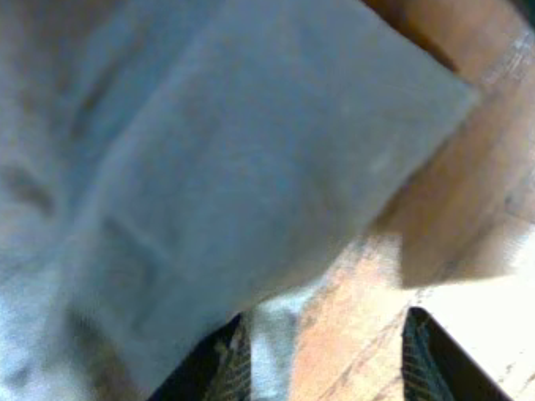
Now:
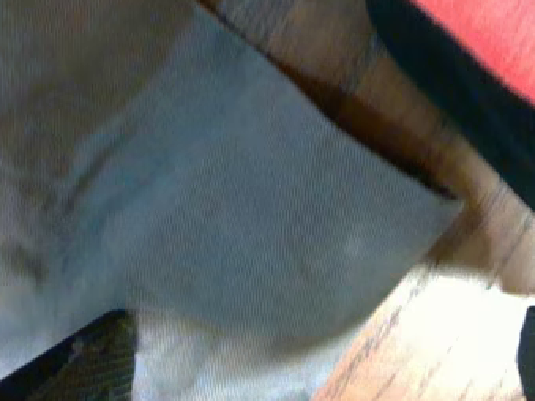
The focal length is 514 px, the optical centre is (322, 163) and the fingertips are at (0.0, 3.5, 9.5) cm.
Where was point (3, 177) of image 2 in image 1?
[0, 87]
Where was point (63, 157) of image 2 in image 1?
[67, 68]
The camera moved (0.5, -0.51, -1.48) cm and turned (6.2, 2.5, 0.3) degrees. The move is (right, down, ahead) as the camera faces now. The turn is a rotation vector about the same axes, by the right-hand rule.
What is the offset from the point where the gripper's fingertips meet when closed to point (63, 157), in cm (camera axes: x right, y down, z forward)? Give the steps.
Match in image 1: (67, 68)
Lens distortion: small
Without the rotation = (67, 68) rotated by (-6.2, -2.5, -0.3) degrees = (42, 125)
Parallax in y = 125 - 157 = -32 px
Pixels from centre = 125 - 163 = -38 px
Depth = (focal length × move down - pixels from centre × move ahead) / parallax = (514 × (-0.51) - (-38) × (-1.48)) / (-32) = (-262.14 - 56.24) / (-32) = -318.38 / (-32) = 9.9 cm
Right of the camera = (x - centre x) × depth / focal length = (63 - 322) × 9.9 / 514 = -5.0 cm
Down from the camera = (y - centre y) × depth / focal length = (157 - 163) × 9.9 / 514 = -0.1 cm
From the fingertips = (right, down, depth) - fingertips = (-5.0, -0.1, 9.9) - (0.0, 3.5, 9.5) = (-5.0, -3.6, 0.4) cm
Is that point where the fingertips would close? no
